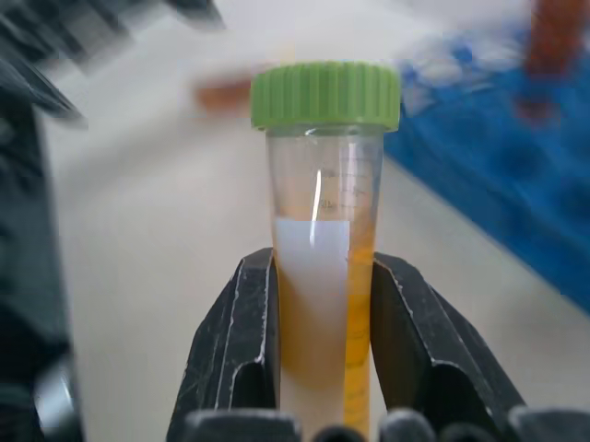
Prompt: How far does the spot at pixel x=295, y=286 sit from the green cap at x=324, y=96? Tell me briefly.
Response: Estimated: 4.1 centimetres.

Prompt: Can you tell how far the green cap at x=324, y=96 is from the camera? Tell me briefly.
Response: Depth: 7.1 centimetres.

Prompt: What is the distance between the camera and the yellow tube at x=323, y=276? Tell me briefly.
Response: 7.9 centimetres.

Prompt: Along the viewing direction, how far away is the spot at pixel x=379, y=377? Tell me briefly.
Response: About 8.1 centimetres from the camera.

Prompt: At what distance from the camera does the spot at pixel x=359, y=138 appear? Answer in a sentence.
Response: Its depth is about 7.7 centimetres.

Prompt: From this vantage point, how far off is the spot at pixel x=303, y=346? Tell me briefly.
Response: Maybe 8.3 centimetres.

